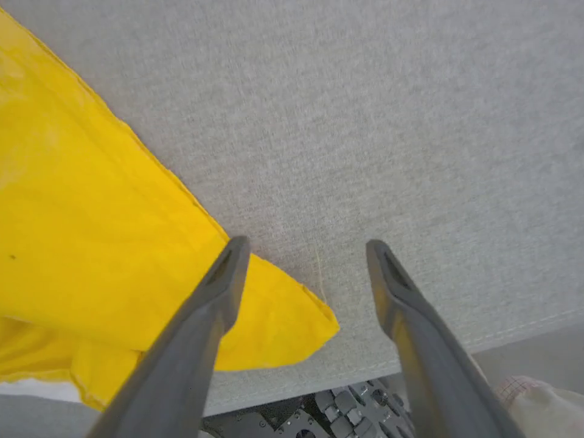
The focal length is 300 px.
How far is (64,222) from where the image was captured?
156 millimetres

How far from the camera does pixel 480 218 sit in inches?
6.70

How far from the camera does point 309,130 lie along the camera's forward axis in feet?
0.56

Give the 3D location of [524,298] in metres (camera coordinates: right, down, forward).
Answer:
(0.137, 0.047, 0.171)

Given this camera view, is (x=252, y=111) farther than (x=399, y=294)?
Yes

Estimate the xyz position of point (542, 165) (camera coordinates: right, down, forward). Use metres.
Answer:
(0.145, -0.031, 0.167)

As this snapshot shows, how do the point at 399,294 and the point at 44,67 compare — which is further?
the point at 44,67

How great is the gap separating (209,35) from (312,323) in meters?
0.17

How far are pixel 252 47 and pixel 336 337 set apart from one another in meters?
0.18

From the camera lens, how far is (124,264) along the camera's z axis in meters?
0.16

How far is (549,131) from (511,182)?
3.7cm

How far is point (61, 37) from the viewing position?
17.5cm

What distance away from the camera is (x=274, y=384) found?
181 millimetres

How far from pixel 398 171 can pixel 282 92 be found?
8.1 centimetres

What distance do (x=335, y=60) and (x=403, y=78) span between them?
0.04 m

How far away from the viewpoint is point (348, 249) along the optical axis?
0.574 ft

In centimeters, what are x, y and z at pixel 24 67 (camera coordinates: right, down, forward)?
(-15.0, -8.5, 16.2)

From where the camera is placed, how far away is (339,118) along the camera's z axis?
0.17 m

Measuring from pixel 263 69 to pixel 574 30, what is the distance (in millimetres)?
183

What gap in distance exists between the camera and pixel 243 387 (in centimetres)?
18.1

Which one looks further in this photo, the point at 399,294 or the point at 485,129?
the point at 485,129
